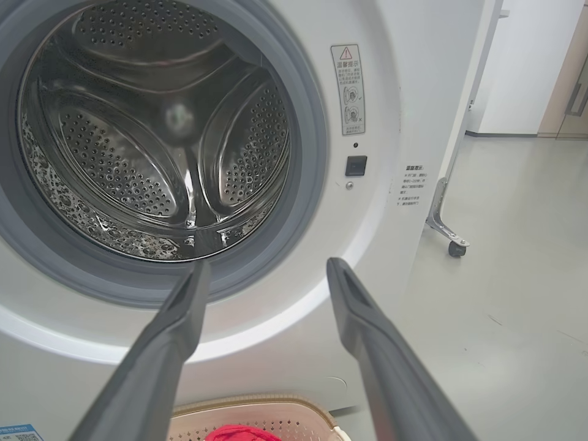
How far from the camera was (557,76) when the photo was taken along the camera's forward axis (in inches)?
109.30

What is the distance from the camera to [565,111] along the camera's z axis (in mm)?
2964

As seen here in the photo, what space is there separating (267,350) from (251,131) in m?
0.412

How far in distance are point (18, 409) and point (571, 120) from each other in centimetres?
419.1

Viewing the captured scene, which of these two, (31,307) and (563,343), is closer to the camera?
(31,307)

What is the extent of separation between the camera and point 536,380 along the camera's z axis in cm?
63.1

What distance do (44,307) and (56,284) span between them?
0.104 ft

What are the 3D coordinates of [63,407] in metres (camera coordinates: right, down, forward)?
(-0.282, 0.229, 0.320)

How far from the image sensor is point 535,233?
1.214 m

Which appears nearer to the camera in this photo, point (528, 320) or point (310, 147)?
point (310, 147)

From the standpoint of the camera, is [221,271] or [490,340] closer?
[221,271]

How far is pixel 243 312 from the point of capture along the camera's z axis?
0.330 metres

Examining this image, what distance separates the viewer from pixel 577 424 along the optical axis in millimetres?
543

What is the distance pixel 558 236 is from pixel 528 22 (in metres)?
2.217

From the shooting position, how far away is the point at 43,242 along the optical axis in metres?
0.253

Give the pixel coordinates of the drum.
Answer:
(158, 135)

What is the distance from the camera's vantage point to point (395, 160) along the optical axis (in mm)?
285

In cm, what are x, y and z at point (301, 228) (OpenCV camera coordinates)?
(0.8, 0.9, 30.4)
